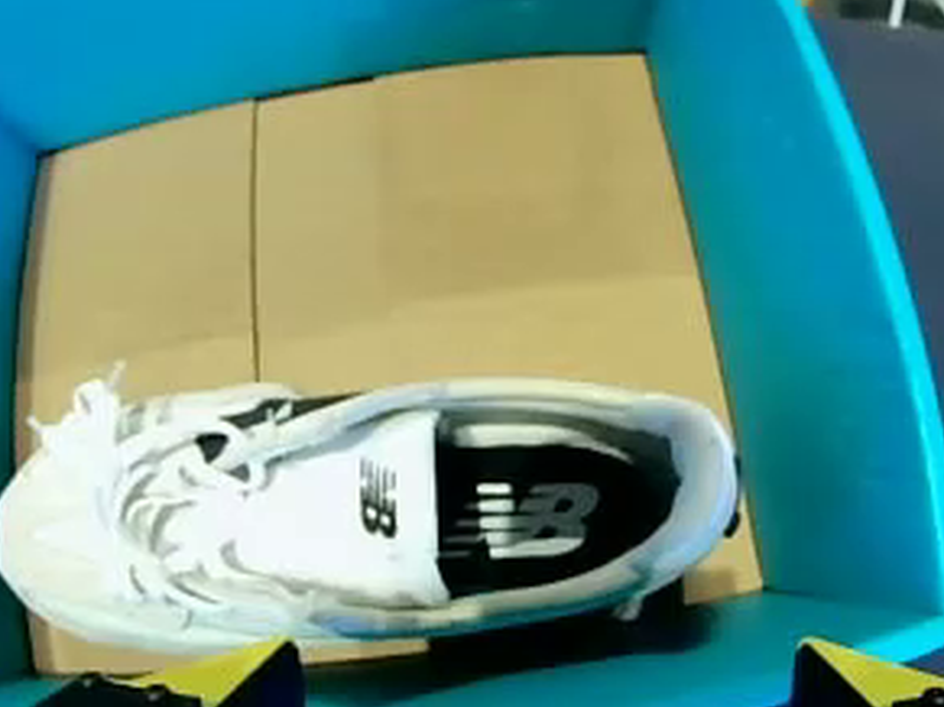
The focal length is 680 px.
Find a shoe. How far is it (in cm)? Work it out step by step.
Location: (426, 510)
Edge pixels: (364, 394), (364, 637)
Span in pixels = 637 - 394 = 243 px
Real span ≈ 6.8 cm
Depth = focal length × real span / span in pixels = 680 × 6.8 / 243 = 19.0 cm
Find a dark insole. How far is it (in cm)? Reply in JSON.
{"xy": [527, 514], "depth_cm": 24.4}
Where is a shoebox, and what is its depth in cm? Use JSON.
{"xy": [514, 89], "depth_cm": 32.6}
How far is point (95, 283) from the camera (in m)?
0.288
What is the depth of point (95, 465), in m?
0.191
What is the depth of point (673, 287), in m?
0.313
